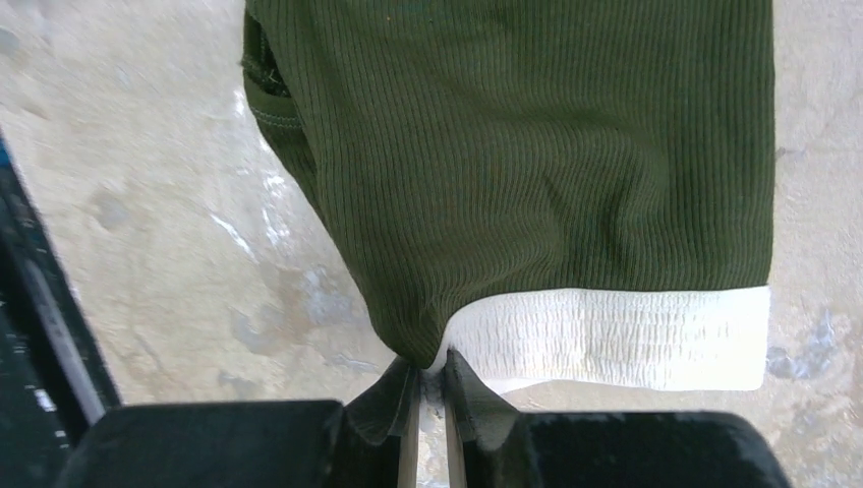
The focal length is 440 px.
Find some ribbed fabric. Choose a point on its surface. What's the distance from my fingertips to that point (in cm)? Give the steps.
Where the fingertips would meet: at (432, 358), depth: about 14.6 cm
Ribbed fabric: at (519, 141), depth: about 13.5 cm
Ahead = object depth - fingertip depth = 13.5 - 14.6 = -1.1 cm
Right of the fingertips: about 2.7 cm
Down from the fingertips: about -6.9 cm
Distance = sqrt(ahead^2 + right^2 + down^2) = sqrt((-1.1)^2 + 2.7^2 + (-6.9)^2) = 7.5 cm
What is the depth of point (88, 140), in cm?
14.1
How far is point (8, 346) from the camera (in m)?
0.159
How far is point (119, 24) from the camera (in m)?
0.130
